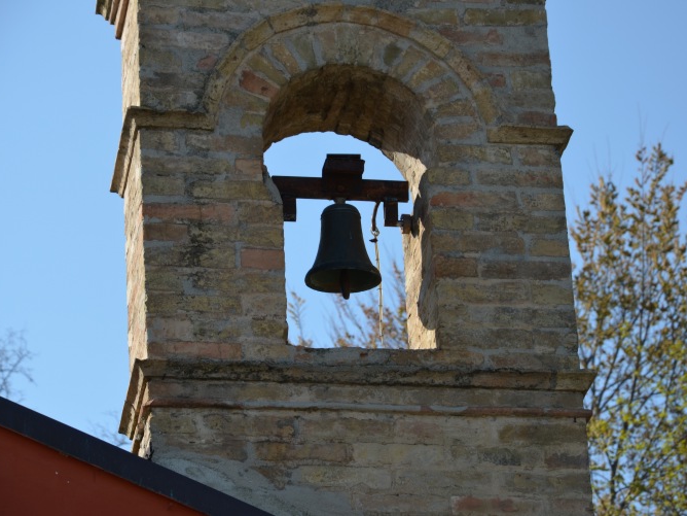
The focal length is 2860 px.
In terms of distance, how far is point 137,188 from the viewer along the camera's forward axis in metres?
11.9

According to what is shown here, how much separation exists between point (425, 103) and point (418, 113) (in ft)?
0.42

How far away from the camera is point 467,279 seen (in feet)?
38.7

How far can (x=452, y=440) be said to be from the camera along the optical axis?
11.3 m

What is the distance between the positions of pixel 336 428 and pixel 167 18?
6.86ft

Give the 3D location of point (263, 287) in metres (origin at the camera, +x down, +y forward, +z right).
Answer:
(0.12, 11.51, -0.32)

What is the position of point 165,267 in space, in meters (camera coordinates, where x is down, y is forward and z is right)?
(0.04, 11.47, -0.72)

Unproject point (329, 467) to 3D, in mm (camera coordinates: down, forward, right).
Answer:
(809, 11082, -54)

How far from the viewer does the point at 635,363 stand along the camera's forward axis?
2021 cm

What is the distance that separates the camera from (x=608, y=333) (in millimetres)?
20346

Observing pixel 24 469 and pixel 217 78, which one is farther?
pixel 217 78

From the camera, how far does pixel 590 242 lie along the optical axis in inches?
839

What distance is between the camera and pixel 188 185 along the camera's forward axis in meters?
11.7

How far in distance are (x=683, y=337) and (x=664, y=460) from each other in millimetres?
1451

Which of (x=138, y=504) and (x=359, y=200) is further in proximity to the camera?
(x=359, y=200)

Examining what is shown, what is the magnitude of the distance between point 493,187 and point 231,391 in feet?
5.36

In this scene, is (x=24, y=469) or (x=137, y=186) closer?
(x=24, y=469)

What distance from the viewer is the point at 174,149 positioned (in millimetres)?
11838

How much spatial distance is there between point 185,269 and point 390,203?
1626mm

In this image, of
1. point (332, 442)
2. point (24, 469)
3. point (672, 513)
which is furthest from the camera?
point (672, 513)

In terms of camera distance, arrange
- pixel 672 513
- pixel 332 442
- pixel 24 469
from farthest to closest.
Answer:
pixel 672 513, pixel 332 442, pixel 24 469

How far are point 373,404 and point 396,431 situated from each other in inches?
5.5

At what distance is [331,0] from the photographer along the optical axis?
12.4m
